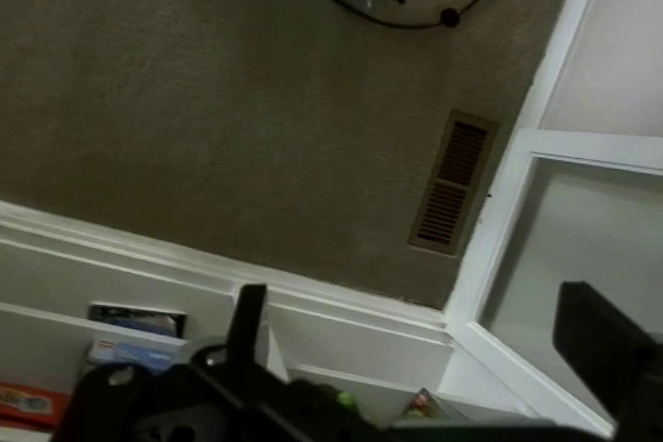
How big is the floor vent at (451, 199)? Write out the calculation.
Actual size ≈ 32.7 cm
Edges: (434, 251), (479, 118)
Size in pixels = √((479 - 434)² + (251 - 118)²) = 140 px
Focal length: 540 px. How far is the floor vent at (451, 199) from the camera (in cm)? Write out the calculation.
Distance = focal length · actual size / size in pixels = 540 · 32.7 / 140 = 126.1 cm
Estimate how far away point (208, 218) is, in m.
1.164
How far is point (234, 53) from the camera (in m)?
1.097
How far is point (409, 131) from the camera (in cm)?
122.0
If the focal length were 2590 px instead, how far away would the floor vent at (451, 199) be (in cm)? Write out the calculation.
Distance = focal length · actual size / size in pixels = 2590 · 32.7 / 140 = 605.0 cm
